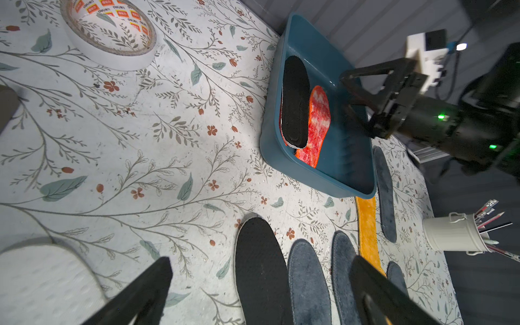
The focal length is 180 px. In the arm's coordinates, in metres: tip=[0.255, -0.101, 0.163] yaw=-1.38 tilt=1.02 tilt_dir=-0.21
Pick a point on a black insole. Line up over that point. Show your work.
Black insole: pixel (296, 86)
Where the gripper would land: (191, 259)
Gap right in the picture ≈ 0.160 m
Gap up in the picture ≈ 0.301 m
Picture right, in the arm's axes = (cos(yaw), sin(yaw)) = (cos(-1.38), sin(-1.38)) = (0.190, -0.982)
Picture up, in the arm's axes = (-sin(yaw), cos(yaw)) = (0.982, 0.190)
Move = gap right · picture right + gap up · picture up = 0.160 · (0.190, -0.982) + 0.301 · (0.982, 0.190) = (0.326, -0.100) m
New position = tip + move = (0.255, -0.101) + (0.326, -0.100) = (0.581, -0.201) m
Length of the move = √(0.326² + (-0.100)²) = 0.341 m
Lined up to begin with (within 0.02 m)? 0.341 ≥ 0.02, so no
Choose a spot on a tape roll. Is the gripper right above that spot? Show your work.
Tape roll: pixel (111, 31)
Where the gripper would land: (191, 259)
Gap right in the picture ≈ -0.142 m
Gap up in the picture ≈ 0.255 m
Picture right, in the arm's axes = (cos(yaw), sin(yaw)) = (cos(-1.38), sin(-1.38)) = (0.190, -0.982)
Picture up, in the arm's axes = (-sin(yaw), cos(yaw)) = (0.982, 0.190)
Move = gap right · picture right + gap up · picture up = -0.142 · (0.190, -0.982) + 0.255 · (0.982, 0.190) = (0.223, 0.188) m
New position = tip + move = (0.255, -0.101) + (0.223, 0.188) = (0.478, 0.087) m
Length of the move = √(0.223² + 0.188²) = 0.292 m
Lined up (within 0.02 m)? 0.292 ≥ 0.02, so no
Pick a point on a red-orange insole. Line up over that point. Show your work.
Red-orange insole: pixel (307, 155)
Where the gripper would land: (191, 259)
Gap right in the picture ≈ 0.191 m
Gap up in the picture ≈ 0.167 m
Picture right, in the arm's axes = (cos(yaw), sin(yaw)) = (cos(-1.38), sin(-1.38)) = (0.190, -0.982)
Picture up, in the arm's axes = (-sin(yaw), cos(yaw)) = (0.982, 0.190)
Move = gap right · picture right + gap up · picture up = 0.191 · (0.190, -0.982) + 0.167 · (0.982, 0.190) = (0.200, -0.156) m
New position = tip + move = (0.255, -0.101) + (0.200, -0.156) = (0.455, -0.257) m
Length of the move = √(0.200² + (-0.156)²) = 0.254 m
Lined up to begin with (within 0.02 m)? 0.254 ≥ 0.02, so no
